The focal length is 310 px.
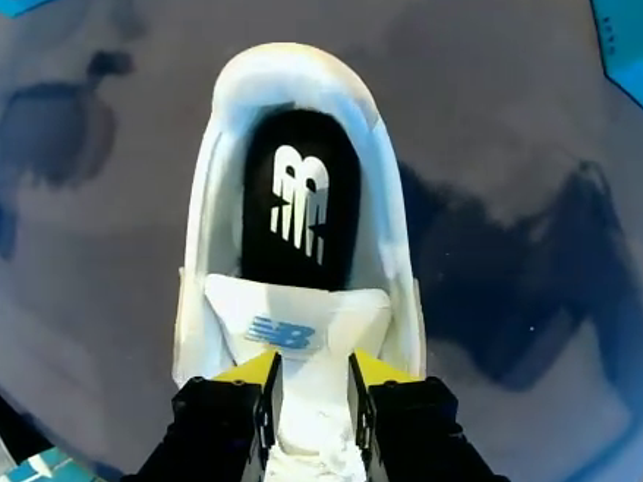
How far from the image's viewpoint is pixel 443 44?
17.7 cm

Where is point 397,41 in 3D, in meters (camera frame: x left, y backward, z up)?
(-0.054, -0.179, 0.139)

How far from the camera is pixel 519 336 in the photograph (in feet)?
0.654

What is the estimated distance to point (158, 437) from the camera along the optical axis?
0.760 ft

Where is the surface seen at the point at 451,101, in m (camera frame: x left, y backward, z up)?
(-0.089, -0.183, 0.095)

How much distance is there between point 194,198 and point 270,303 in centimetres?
5.2

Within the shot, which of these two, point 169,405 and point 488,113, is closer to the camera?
point 488,113

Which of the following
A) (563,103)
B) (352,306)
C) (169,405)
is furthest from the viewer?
(169,405)

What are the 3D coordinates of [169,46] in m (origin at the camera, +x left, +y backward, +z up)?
(0.120, -0.186, 0.154)

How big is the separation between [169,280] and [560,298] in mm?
309

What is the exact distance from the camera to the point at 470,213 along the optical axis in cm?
19.1

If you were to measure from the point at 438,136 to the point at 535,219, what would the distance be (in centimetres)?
9.6

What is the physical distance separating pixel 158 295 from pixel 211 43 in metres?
0.195

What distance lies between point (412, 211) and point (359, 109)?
117 millimetres

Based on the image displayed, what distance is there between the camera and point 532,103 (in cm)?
17.8

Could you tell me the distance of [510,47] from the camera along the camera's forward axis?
0.566 feet

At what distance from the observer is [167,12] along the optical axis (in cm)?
18.2

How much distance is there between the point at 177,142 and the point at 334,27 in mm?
139

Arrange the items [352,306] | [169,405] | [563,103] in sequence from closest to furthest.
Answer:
[352,306] < [563,103] < [169,405]

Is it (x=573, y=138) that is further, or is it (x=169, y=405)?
(x=169, y=405)

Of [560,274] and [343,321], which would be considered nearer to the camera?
[343,321]

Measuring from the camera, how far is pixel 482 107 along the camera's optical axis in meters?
0.181

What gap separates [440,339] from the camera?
0.203m
